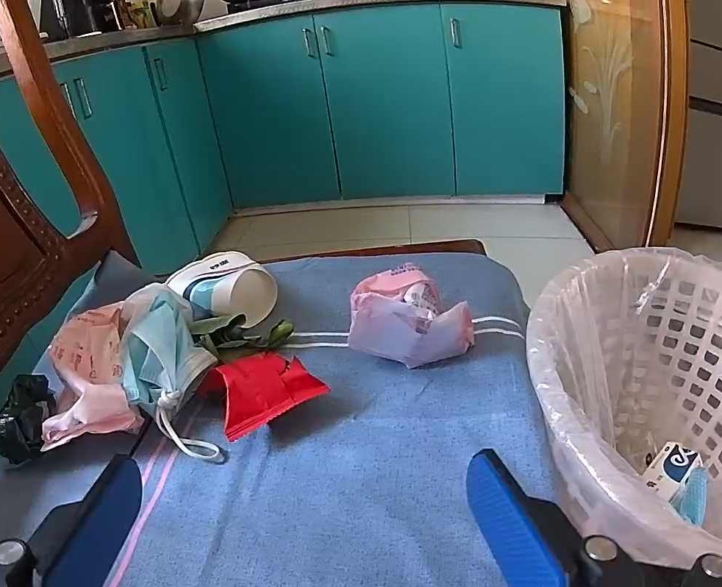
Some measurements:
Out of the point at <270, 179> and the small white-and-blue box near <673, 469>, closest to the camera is the small white-and-blue box near <673, 469>.
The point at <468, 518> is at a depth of 0.2 m.
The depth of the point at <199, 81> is 1.4 m.
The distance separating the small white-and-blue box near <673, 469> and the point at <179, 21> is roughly 1.9 m.
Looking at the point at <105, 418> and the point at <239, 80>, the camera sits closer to the point at <105, 418>.
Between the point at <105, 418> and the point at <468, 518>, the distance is 0.2 m.
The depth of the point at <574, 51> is 1.3 m.
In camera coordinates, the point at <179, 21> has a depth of 1.4 m.
